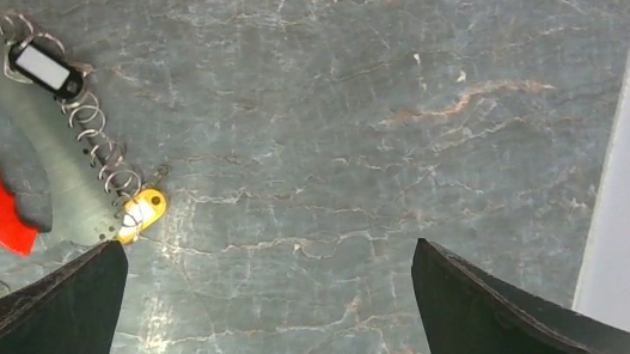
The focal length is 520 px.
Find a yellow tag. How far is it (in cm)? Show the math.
Location: (145, 207)
Opposite edges: (120, 229), (163, 193)
Apparent size = √((163 - 120)² + (229 - 193)²) = 56 px
True size ≈ 3.8 cm
Depth = focal length × true size / apparent size = 520 × 3.8 / 56 = 35.3 cm
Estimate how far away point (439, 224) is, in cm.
45.3
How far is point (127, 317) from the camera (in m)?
0.38
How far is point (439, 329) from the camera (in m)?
0.13
